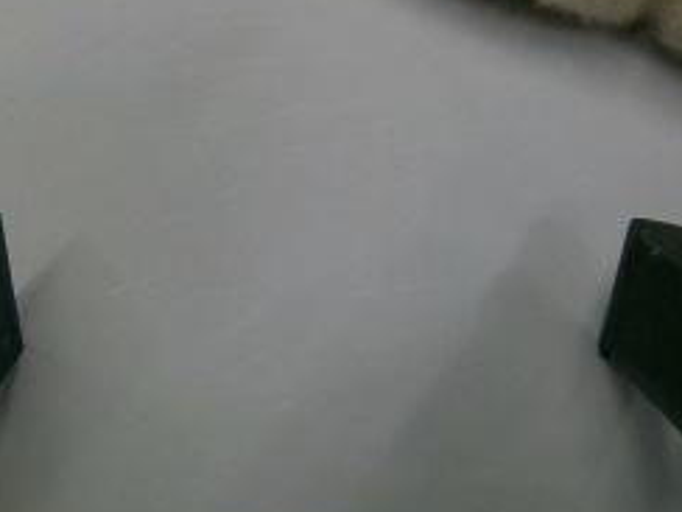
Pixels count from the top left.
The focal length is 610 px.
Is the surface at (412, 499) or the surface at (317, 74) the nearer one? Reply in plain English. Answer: Comparing the surface at (412, 499) and the surface at (317, 74), the smaller distance from the camera belongs to the surface at (412, 499).
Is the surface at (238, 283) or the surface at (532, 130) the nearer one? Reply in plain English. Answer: Comparing the surface at (238, 283) and the surface at (532, 130), the smaller distance from the camera belongs to the surface at (238, 283).
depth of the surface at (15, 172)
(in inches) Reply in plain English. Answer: The distance from the camera to the surface at (15, 172) is 4.1 in.
